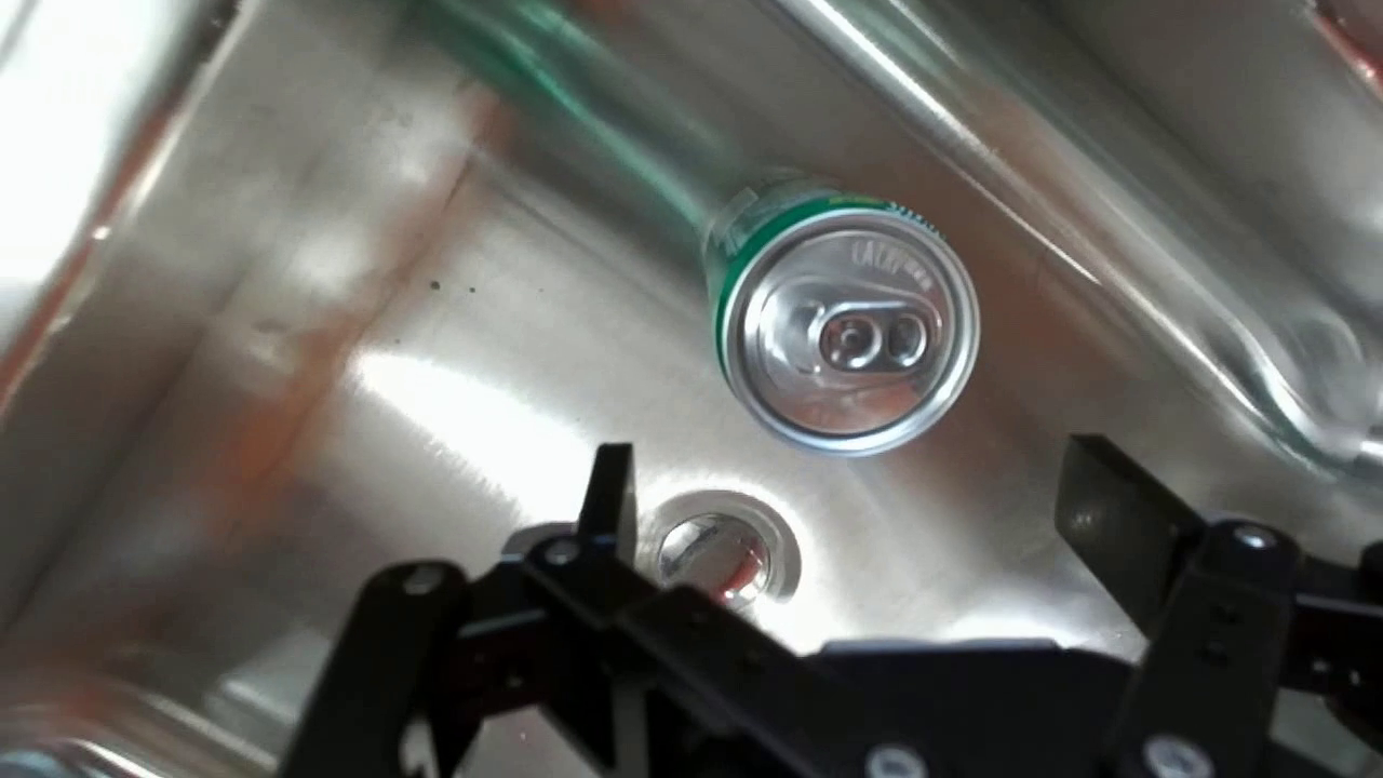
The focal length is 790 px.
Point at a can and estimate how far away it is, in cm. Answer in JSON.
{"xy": [837, 279], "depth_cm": 15.6}
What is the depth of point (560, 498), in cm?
26.2
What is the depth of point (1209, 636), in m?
0.090
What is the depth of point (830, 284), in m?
0.157
